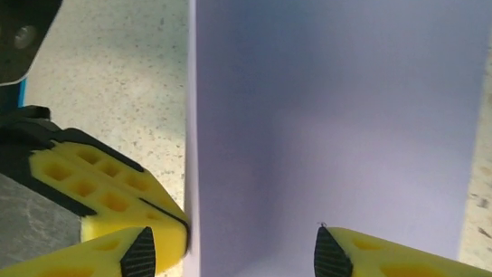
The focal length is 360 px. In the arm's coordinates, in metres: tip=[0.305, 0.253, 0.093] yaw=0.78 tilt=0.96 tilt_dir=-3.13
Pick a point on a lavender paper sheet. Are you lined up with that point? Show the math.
Lavender paper sheet: at (335, 90)
Where the gripper would land if lowered straight down: (377, 212)
Gap right in the image ≈ -0.016 m
Gap up in the image ≈ 0.055 m
Image right, in the arm's axes = (cos(yaw), sin(yaw)) = (cos(0.78), sin(0.78)) = (0.711, 0.703)
Image up, in the arm's axes = (-sin(yaw), cos(yaw)) = (-0.703, 0.711)
Move = gap right · image right + gap up · image up = -0.016 · (0.711, 0.703) + 0.055 · (-0.703, 0.711) = (-0.050, 0.028) m
New position = tip + move = (0.305, 0.253) + (-0.050, 0.028) = (0.255, 0.281) m
Distance to move = √((-0.050)² + 0.028²) = 0.057 m
Lined up (within 0.02 m)? 0.057 ≥ 0.02, so no
